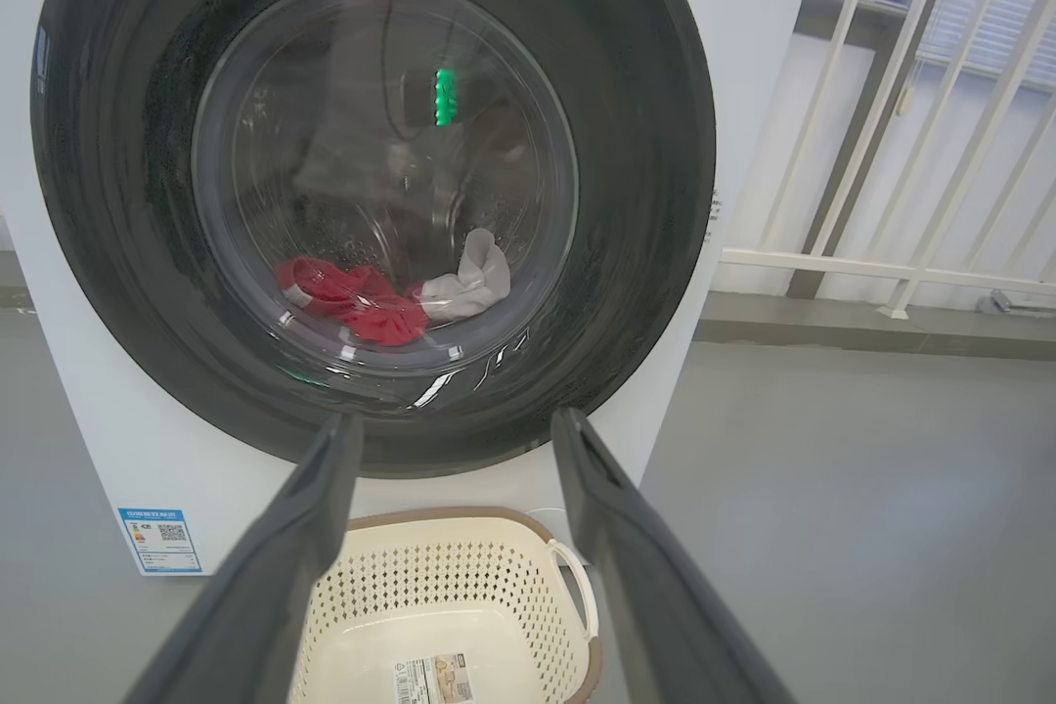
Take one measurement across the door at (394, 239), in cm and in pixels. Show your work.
True size ≈ 44.5 cm
Opposite edges: (59, 239), (702, 239)
Size in pixels = 702 − 59 = 643 px
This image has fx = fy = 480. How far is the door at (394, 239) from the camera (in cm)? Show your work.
Distance from the camera = focal length × true size ÷ size in pixels = 480 × 44.5 ÷ 643 = 33.2 cm
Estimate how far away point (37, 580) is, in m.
0.508
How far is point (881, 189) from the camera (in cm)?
111.5
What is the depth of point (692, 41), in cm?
29.1
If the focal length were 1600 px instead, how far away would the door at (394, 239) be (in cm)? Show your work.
Distance from the camera = focal length × true size ÷ size in pixels = 1600 × 44.5 ÷ 643 = 110.7 cm
